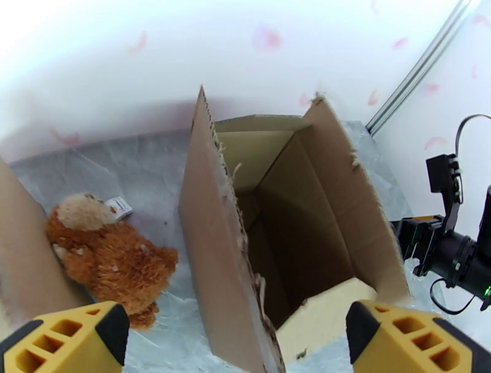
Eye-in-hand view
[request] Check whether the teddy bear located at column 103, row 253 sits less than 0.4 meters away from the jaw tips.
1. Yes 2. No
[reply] 1. Yes
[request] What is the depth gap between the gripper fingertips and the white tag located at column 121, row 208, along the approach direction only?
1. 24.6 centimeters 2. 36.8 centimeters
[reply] 1. 24.6 centimeters
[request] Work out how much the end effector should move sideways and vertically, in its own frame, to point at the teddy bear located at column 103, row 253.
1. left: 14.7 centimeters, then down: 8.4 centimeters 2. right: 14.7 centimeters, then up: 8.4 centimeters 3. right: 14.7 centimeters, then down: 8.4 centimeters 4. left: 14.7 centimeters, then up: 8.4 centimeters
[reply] 1. left: 14.7 centimeters, then down: 8.4 centimeters
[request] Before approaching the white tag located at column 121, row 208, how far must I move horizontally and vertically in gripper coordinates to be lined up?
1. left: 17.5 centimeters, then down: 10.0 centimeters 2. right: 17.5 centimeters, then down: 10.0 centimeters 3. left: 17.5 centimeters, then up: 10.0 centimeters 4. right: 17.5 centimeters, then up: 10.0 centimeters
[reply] 1. left: 17.5 centimeters, then down: 10.0 centimeters
